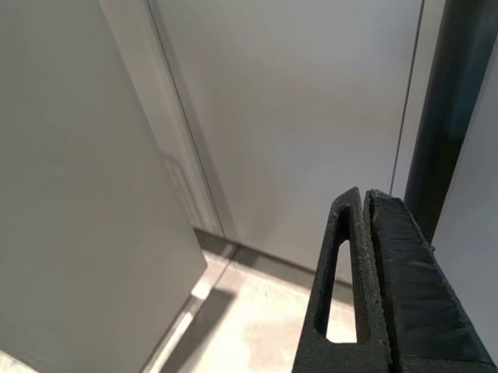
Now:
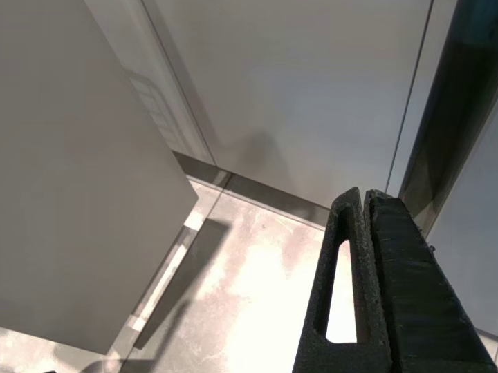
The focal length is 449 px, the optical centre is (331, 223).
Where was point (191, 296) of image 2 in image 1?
[195, 361]
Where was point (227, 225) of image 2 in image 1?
[233, 294]
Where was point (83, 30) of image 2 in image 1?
[131, 112]
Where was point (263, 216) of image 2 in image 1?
[266, 286]
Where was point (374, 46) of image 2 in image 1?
[365, 124]
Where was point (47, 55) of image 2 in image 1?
[102, 129]
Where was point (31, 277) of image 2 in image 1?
[60, 320]
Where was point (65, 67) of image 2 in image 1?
[113, 139]
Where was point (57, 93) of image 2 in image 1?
[104, 160]
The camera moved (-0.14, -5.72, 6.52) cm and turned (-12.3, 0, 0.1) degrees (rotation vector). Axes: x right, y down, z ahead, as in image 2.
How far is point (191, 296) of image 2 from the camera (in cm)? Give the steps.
Same point in image 1: (195, 361)
Lens distortion: small
With the camera's turn undone = (195, 361) rotated by (12.3, 0, -0.1) degrees = (201, 261)
Shift in y = 261 − 296 = -35 px
Pixels from centre = 261 − 223 = 38 px
Depth = (focal length × move down − pixels from centre × move ahead) ÷ shift = (449 × (-5.72) − 38 × 6.52) ÷ (-35) = (-2568.28 − 247.76) ÷ (-35) = -2816.04 ÷ (-35) = 80.5 cm
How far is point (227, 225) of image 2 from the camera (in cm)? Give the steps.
Same point in image 1: (233, 294)
Lens distortion: small
With the camera's turn undone = (233, 294) rotated by (12.3, 0, -0.1) degrees = (234, 197)
Shift in y = 197 − 225 = -28 px
Pixels from centre = 197 − 223 = -26 px
Depth = (focal length × move down − pixels from centre × move ahead) ÷ shift = (449 × (-5.72) − (-26) × 6.52) ÷ (-28) = (-2568.28 − (-169.52)) ÷ (-28) = -2398.76 ÷ (-28) = 85.7 cm
